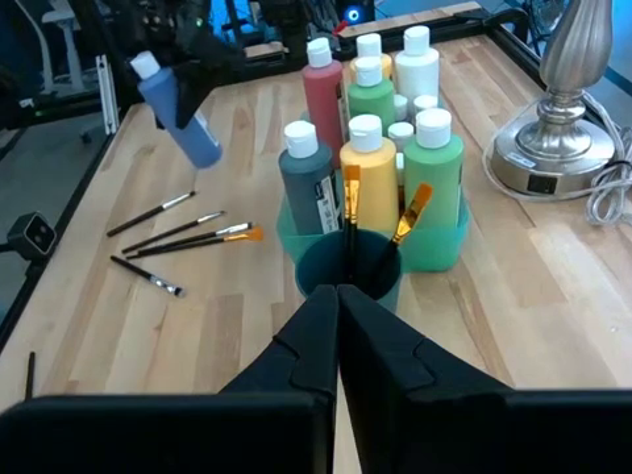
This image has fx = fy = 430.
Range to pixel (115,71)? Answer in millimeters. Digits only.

824

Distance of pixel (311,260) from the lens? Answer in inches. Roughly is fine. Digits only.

14

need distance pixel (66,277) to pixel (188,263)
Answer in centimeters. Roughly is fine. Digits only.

16

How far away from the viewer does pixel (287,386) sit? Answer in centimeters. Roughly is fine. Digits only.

6

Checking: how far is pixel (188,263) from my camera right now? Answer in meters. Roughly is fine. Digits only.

0.51

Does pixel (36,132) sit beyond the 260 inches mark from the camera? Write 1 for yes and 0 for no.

0

